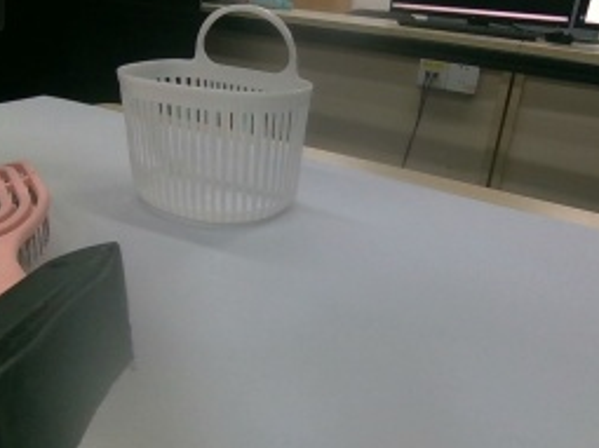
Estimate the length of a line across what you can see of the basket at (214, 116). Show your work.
Actual span ~ 12.6 cm
Edges: (128, 129), (309, 103)
Span in pixels = sqrt((309 - 128)**2 + (129 - 103)**2) = 183 px
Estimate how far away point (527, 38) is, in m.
1.51
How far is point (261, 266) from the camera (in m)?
0.31
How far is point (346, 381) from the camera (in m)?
0.23
